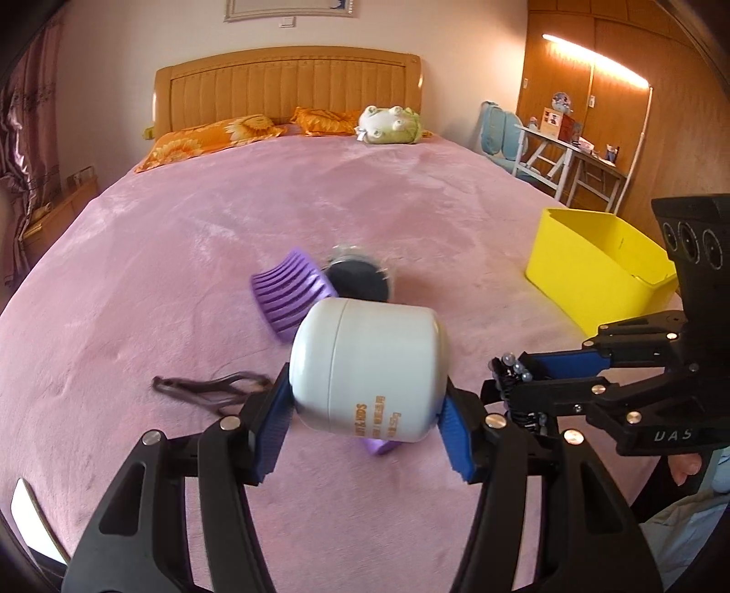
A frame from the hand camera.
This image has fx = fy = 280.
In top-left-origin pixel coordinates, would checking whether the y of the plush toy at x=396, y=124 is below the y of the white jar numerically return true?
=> yes
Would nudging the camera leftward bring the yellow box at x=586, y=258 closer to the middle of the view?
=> no
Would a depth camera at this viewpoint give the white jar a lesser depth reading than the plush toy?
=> yes
